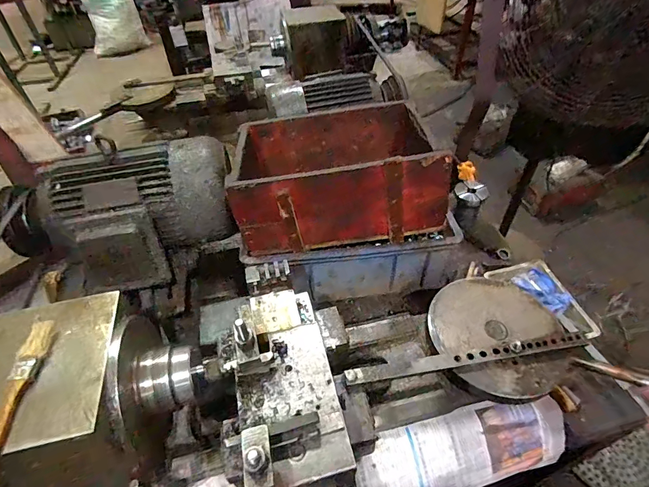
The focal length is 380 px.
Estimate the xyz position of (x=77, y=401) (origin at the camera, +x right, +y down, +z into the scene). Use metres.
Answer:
(-0.222, 0.142, 0.338)

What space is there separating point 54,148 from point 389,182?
0.710m

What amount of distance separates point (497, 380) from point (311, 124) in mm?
562

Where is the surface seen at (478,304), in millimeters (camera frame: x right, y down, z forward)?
(237, 94, 580)

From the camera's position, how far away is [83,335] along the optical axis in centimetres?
38.3

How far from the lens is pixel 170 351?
1.370ft

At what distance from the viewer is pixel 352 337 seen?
0.560 m

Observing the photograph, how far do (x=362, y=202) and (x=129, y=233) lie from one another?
36.7 centimetres

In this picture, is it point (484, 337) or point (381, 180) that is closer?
point (484, 337)

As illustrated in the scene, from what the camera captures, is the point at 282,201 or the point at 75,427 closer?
the point at 75,427

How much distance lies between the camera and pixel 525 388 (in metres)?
0.490

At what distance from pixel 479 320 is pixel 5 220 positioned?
767mm

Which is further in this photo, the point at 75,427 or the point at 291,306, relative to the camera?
the point at 291,306

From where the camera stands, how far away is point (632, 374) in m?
0.499

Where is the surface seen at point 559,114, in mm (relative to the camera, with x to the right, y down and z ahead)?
(1063, -585, 1707)

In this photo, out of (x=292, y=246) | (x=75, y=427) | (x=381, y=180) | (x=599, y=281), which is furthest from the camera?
(x=599, y=281)

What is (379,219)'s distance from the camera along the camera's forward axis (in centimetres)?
63.8

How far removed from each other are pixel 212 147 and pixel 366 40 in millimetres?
797

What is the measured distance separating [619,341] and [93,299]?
67.68 inches

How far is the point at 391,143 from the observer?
2.617 feet

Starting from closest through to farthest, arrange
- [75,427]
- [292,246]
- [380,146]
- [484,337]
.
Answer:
1. [75,427]
2. [484,337]
3. [292,246]
4. [380,146]

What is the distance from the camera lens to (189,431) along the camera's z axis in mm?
507

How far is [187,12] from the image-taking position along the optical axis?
2.354 meters
